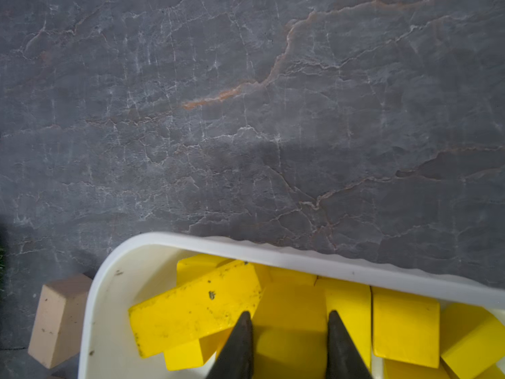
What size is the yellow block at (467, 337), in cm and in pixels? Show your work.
Real span ≈ 2.9 cm
Endpoints: (442, 359), (494, 316)
Span in the image = sqrt((494 - 442)^2 + (359 - 316)^2) = 67 px
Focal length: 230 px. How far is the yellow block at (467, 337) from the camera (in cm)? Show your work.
Depth = focal length * real span / span in the image = 230 * 2.9 / 67 = 10.0 cm
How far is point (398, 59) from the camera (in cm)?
14.7
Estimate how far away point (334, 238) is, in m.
0.155
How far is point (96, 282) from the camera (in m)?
0.124
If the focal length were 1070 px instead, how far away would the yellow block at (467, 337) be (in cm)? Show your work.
Depth = focal length * real span / span in the image = 1070 * 2.9 / 67 = 46.3 cm
